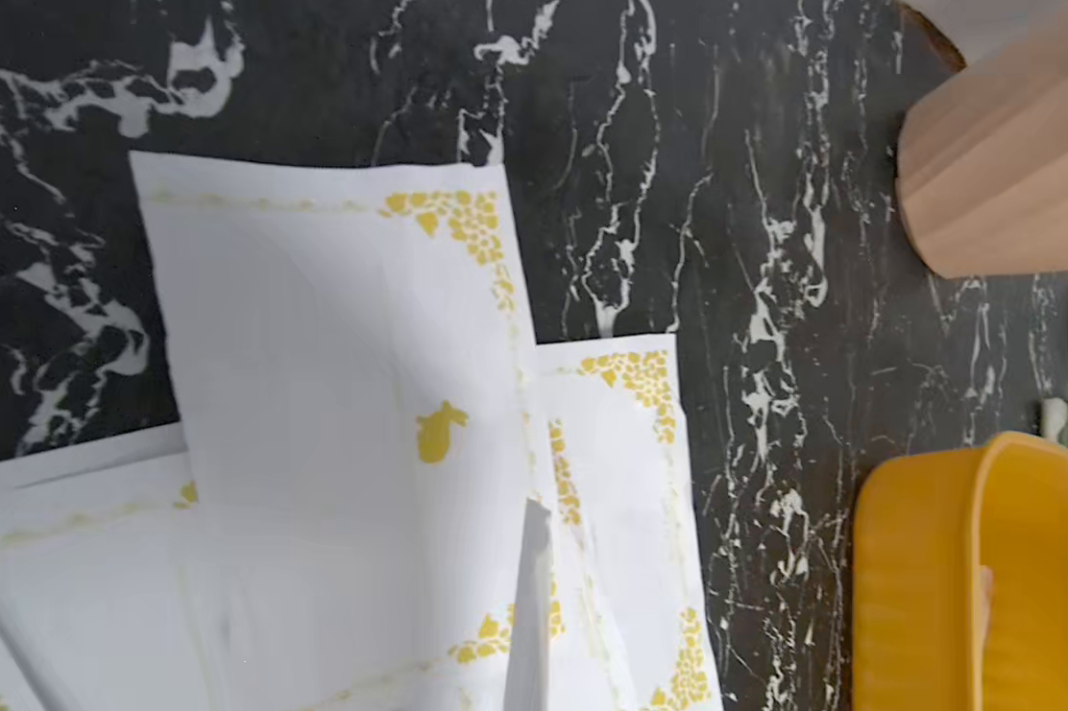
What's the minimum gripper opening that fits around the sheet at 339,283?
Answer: 93 mm
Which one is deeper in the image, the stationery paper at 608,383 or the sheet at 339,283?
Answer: the stationery paper
